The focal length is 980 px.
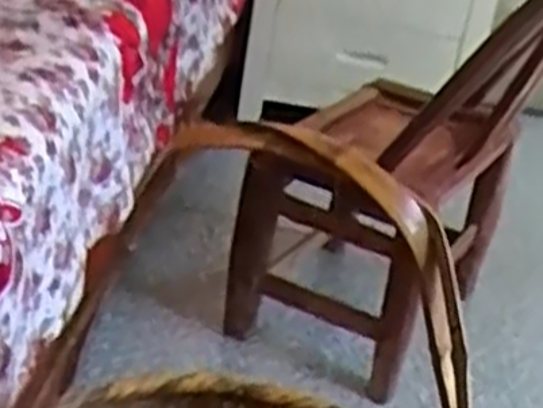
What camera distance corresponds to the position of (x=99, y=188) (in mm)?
1087

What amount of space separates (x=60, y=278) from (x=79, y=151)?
0.402 ft

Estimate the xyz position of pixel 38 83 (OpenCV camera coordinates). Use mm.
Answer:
(-211, -109, 880)

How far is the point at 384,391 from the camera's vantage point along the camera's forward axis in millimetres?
1358

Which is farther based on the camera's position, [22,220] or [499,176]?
[499,176]

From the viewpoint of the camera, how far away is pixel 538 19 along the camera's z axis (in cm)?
108.7

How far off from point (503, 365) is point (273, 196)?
41.1 centimetres

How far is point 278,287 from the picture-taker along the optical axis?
139.1 cm

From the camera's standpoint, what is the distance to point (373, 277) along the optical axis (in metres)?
1.662

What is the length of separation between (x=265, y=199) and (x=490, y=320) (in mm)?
458

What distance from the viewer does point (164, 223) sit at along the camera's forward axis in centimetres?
145.3

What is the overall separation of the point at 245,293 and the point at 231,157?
23.1cm

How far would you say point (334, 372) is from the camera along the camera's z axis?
137.9 centimetres

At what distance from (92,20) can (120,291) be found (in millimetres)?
518

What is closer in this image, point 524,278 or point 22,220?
point 22,220

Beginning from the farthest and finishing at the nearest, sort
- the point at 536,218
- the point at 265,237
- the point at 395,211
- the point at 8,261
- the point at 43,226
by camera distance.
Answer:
the point at 536,218
the point at 265,237
the point at 43,226
the point at 8,261
the point at 395,211

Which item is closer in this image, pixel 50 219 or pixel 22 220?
pixel 22 220

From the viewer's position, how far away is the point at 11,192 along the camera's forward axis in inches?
29.69

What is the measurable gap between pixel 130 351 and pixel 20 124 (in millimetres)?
627

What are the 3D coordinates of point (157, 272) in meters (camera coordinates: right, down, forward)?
(-0.177, 0.105, 1.516)

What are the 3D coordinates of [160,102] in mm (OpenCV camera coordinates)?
(-156, -143, 1371)

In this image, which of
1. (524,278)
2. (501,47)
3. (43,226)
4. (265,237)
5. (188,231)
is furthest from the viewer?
(524,278)

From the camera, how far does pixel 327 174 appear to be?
1.361 m
